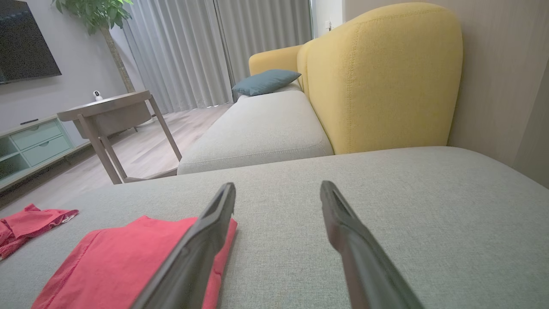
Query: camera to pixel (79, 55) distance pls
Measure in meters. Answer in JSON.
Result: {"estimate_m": 2.616}
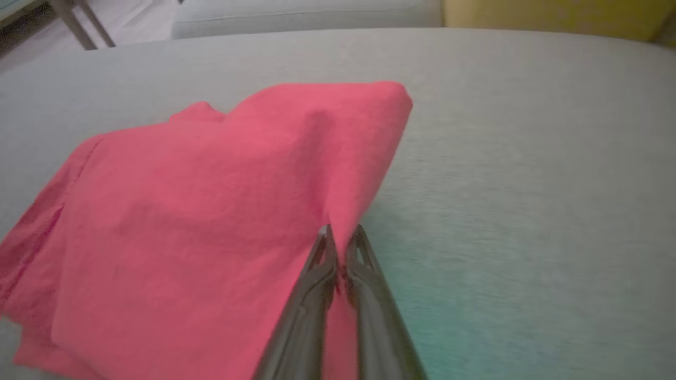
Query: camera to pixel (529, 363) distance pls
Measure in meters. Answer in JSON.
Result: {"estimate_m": 0.128}
